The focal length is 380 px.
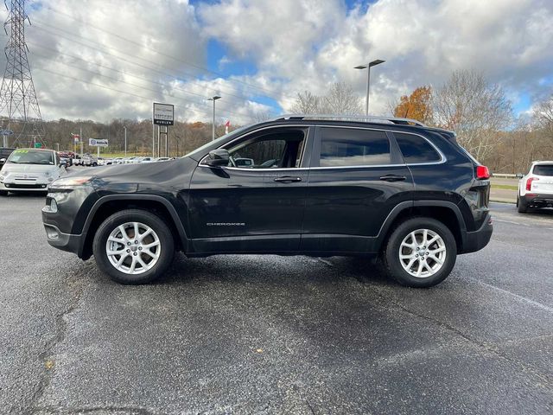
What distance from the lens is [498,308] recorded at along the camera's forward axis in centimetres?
380

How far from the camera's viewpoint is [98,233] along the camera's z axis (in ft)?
13.1

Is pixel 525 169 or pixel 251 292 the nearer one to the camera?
pixel 251 292

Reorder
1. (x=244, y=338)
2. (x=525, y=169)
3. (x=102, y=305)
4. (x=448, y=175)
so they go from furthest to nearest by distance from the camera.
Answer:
(x=525, y=169), (x=448, y=175), (x=102, y=305), (x=244, y=338)

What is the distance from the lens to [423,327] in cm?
332

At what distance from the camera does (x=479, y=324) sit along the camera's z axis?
3.41 meters

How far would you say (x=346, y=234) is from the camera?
163 inches

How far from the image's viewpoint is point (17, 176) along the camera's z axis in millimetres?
11938

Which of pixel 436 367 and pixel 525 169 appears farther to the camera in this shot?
pixel 525 169

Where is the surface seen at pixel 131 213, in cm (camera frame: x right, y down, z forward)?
(-154, 6, 399)

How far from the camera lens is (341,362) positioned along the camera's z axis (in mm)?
2705

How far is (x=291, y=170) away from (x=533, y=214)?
11.5 m

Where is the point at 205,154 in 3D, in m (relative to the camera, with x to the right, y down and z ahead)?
(-0.77, -0.57, 4.05)

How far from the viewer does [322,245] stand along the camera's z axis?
13.5 ft

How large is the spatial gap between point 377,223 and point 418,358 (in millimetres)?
1652

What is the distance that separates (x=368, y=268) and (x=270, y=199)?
1928 mm

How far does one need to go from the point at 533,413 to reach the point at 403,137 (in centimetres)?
291

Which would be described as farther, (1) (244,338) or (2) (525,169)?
(2) (525,169)

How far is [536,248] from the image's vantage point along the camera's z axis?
22.1ft

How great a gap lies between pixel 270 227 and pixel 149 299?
1.42 metres

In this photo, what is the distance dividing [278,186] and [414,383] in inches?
88.2

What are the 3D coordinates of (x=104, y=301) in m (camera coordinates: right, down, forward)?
(-1.68, 0.91, 3.65)

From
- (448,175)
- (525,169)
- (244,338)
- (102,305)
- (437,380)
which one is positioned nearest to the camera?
(437,380)
